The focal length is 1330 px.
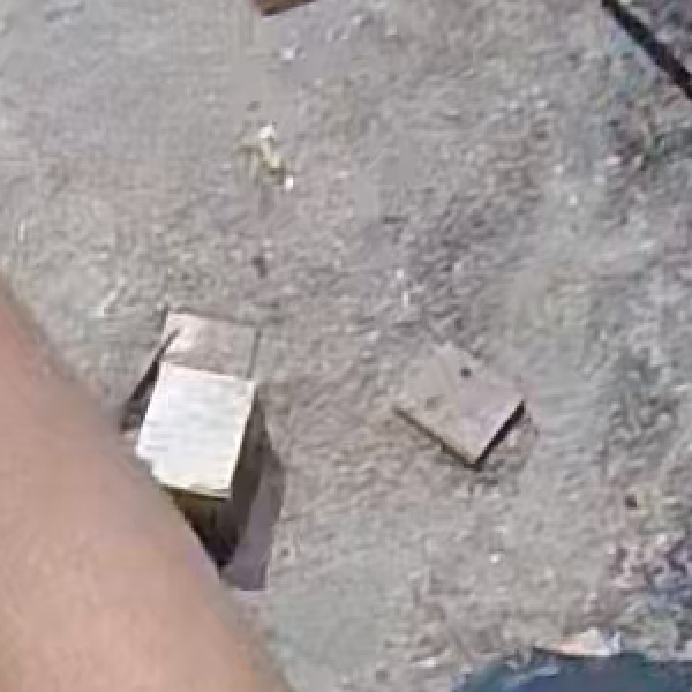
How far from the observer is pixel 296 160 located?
1.939 feet

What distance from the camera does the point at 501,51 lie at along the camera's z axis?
24.53 inches

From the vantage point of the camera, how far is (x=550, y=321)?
54.3 cm

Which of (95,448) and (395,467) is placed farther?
(395,467)

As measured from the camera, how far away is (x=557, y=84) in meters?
0.615

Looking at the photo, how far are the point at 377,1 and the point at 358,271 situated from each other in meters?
0.157

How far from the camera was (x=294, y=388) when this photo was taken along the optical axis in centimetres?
52.4

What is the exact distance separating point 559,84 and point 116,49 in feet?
0.694

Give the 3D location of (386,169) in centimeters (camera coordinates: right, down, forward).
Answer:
(1.8, -7.8, 58.4)

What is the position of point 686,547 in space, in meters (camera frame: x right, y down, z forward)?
(0.123, 0.073, 0.486)

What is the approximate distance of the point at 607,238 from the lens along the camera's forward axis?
0.565 meters

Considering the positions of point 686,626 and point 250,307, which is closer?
point 686,626

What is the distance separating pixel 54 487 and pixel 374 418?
0.302m

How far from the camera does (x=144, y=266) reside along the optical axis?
1.820 ft

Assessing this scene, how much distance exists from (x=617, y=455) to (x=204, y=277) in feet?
0.589

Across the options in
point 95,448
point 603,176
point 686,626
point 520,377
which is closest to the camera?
point 95,448

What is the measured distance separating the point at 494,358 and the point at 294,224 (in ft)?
0.349

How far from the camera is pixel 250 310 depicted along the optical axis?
537 mm

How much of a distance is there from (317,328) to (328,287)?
24 mm

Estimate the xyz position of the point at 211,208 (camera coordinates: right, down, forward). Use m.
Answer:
(-0.058, -0.059, 0.574)

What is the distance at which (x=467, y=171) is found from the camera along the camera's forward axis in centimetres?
58.6

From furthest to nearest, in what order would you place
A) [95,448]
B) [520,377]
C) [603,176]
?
[603,176] > [520,377] > [95,448]

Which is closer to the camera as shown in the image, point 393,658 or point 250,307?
point 393,658
